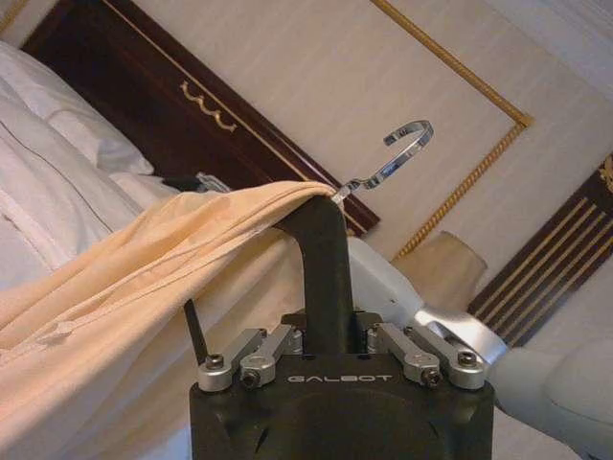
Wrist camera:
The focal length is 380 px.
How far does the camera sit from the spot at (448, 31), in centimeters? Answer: 176.4
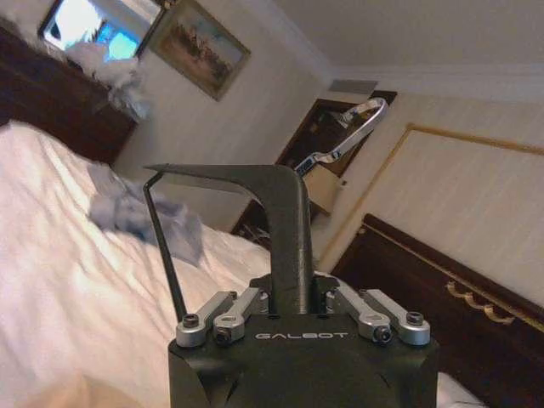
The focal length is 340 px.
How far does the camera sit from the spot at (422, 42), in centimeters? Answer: 255.3
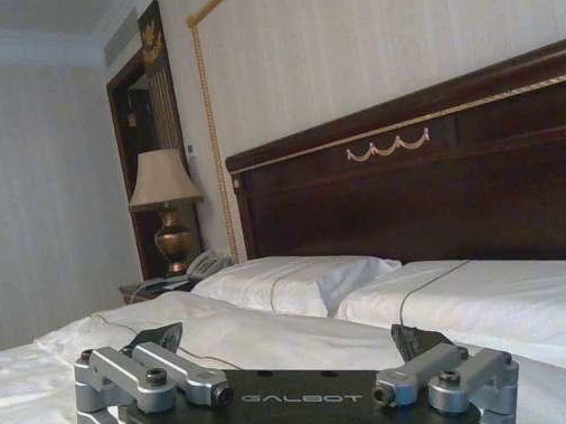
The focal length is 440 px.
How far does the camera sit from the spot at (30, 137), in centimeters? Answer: 328.1
